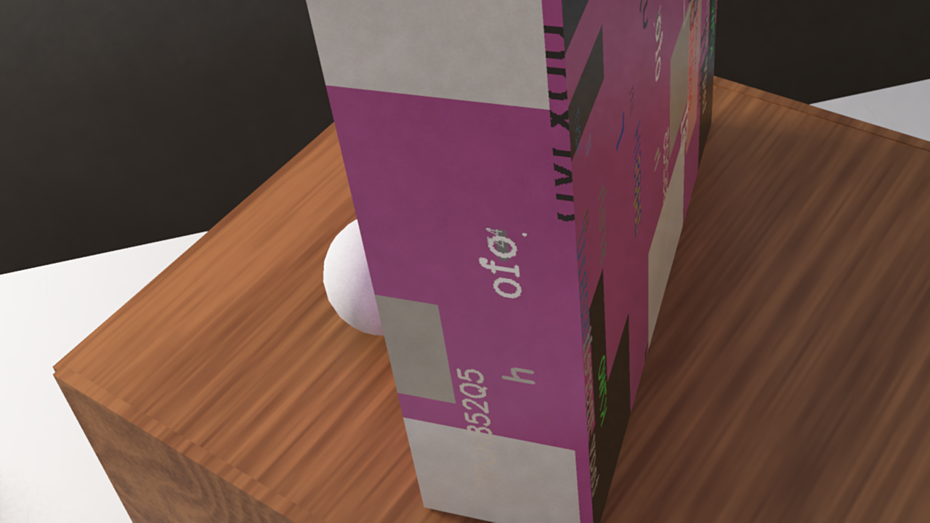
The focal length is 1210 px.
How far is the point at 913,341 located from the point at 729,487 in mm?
87

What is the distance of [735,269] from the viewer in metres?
0.434

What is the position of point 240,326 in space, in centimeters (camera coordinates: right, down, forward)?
(-8.2, 2.4, 44.0)

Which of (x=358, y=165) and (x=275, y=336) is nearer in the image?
(x=358, y=165)

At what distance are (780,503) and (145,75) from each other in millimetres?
828

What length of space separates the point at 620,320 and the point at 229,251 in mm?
184

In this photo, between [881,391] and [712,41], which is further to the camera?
[712,41]

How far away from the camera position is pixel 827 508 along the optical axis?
14.18 inches

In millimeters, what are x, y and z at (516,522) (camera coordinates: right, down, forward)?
(15, 79, 364)

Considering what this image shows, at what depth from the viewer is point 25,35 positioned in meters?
1.014

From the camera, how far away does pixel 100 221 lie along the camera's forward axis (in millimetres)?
1163

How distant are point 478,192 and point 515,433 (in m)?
0.088

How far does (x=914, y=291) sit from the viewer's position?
417 mm

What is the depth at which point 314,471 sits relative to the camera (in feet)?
1.281

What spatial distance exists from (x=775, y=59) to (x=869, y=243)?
79.1 cm

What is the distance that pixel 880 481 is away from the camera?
1.197 ft

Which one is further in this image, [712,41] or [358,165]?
[712,41]

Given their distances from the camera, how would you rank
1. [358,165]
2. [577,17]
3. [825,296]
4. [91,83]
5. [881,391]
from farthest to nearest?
1. [91,83]
2. [825,296]
3. [881,391]
4. [358,165]
5. [577,17]

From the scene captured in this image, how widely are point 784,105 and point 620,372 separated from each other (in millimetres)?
186

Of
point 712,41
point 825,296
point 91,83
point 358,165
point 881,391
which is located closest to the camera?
point 358,165

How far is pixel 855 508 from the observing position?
359 millimetres

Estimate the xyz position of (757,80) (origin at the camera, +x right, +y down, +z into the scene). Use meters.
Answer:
(0.291, -0.179, 1.201)

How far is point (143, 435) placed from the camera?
1.357 feet
